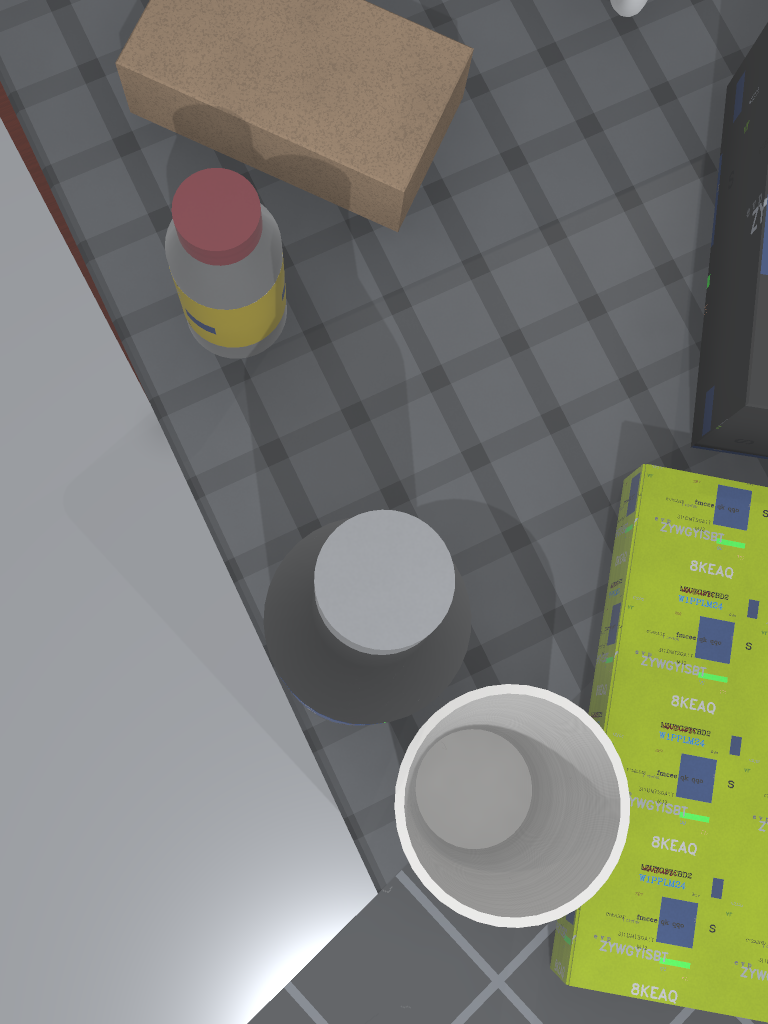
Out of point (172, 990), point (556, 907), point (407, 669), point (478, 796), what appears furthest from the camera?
point (172, 990)

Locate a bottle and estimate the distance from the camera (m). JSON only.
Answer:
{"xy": [371, 611], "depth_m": 0.254}

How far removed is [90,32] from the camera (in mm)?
524

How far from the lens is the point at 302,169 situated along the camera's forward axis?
19.54 inches

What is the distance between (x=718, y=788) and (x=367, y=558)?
0.818 feet

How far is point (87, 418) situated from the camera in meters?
1.362

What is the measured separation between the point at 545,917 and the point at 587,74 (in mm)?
360

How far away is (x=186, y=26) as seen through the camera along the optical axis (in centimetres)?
48.2

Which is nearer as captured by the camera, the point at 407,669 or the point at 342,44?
the point at 407,669

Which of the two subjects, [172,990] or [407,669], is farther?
[172,990]

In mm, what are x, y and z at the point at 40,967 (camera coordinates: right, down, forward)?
(-359, 476, 1256)

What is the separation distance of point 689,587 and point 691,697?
42 millimetres

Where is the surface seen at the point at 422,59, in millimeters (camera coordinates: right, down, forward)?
(16, -183, 485)

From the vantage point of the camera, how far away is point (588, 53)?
1.753 feet

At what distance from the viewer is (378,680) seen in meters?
0.313

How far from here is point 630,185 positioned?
524mm

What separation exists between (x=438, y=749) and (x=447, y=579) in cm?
23.1

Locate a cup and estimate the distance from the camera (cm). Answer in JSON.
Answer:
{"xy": [512, 805], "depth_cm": 47.1}

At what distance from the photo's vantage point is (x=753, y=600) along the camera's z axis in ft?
1.515
